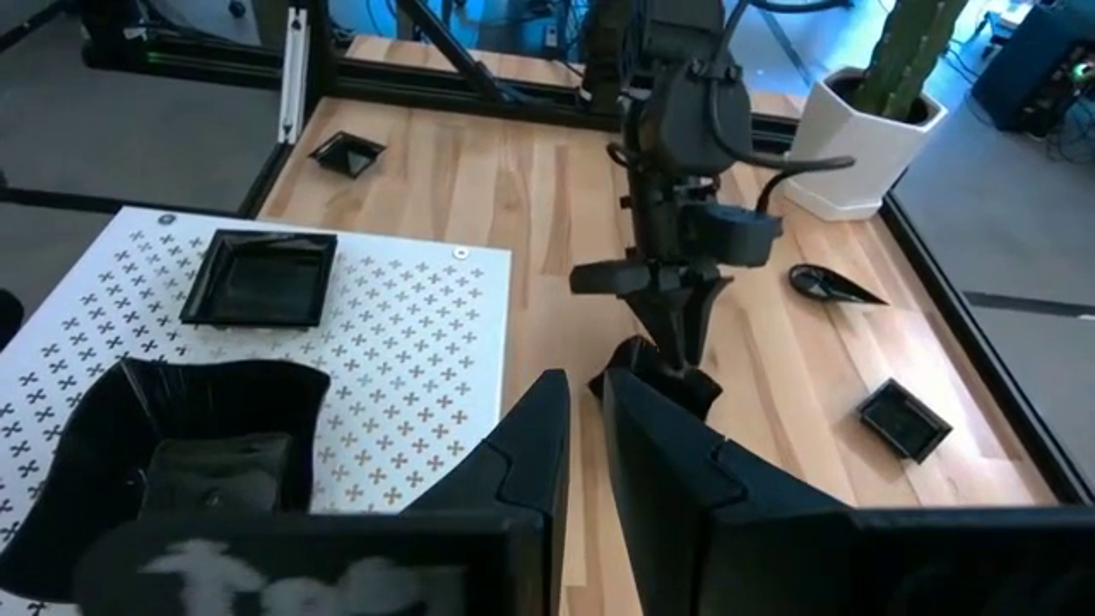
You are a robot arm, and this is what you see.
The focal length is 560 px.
> What's the depth to the square mini plate @ x=260, y=283?
28.4 cm
> Determine the physical width of the square mini plate @ x=260, y=283.
6.3 cm
